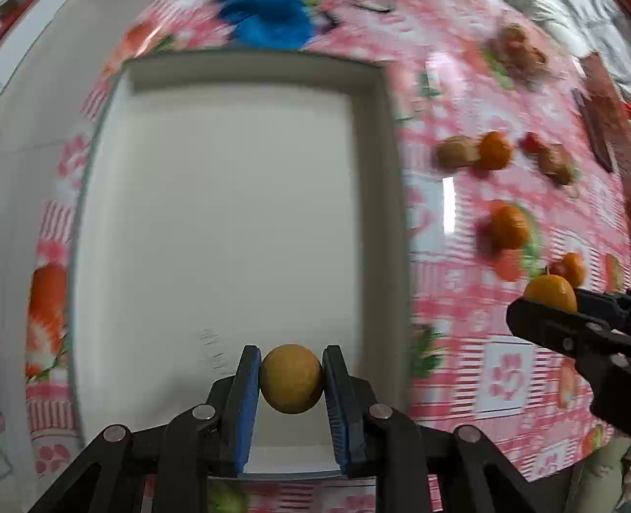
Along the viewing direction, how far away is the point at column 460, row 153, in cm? 20.9
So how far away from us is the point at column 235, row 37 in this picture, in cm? 21.9
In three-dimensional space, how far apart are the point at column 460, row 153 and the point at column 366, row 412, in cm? 21.0
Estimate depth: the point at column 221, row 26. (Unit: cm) 22.0
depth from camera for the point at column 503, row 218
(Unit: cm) 20.3
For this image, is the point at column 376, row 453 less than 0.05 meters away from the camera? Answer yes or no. No.
